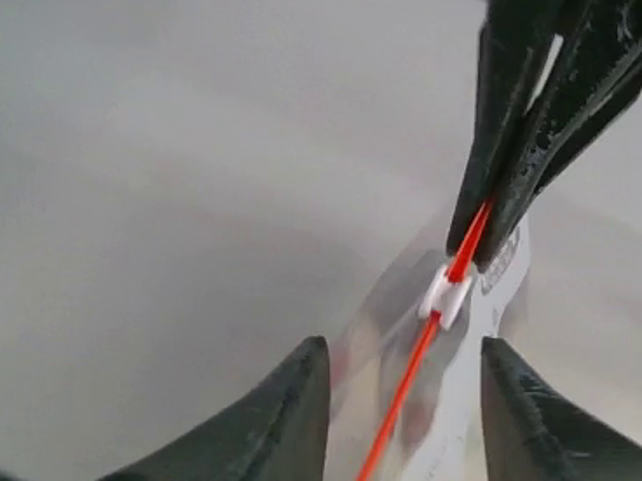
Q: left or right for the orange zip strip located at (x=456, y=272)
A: right
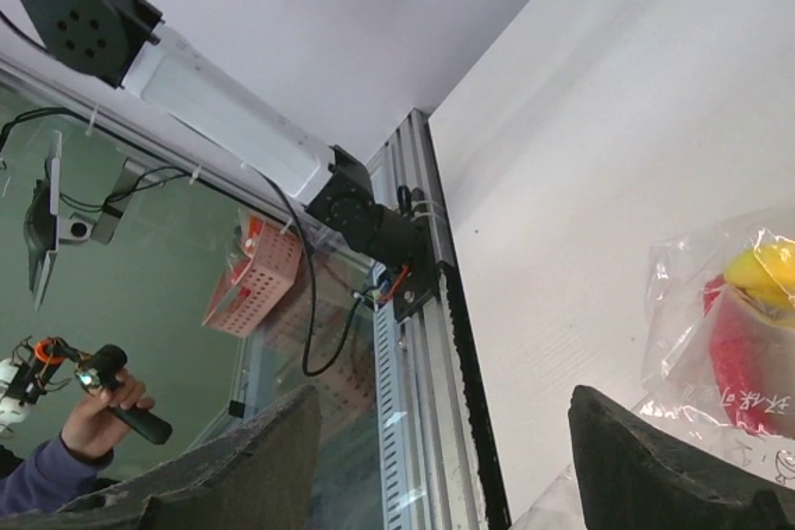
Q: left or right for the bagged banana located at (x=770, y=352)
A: right
